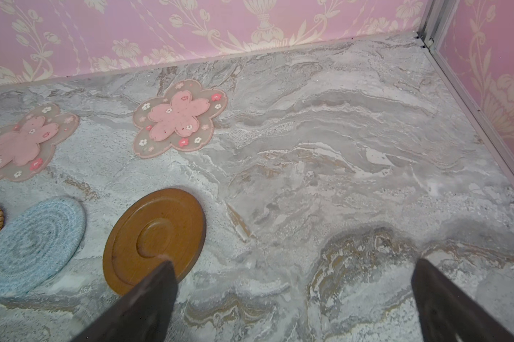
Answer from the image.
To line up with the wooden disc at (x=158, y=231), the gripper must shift left.
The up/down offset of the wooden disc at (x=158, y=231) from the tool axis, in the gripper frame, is 13 centimetres down.
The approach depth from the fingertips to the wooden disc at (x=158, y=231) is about 14 centimetres.
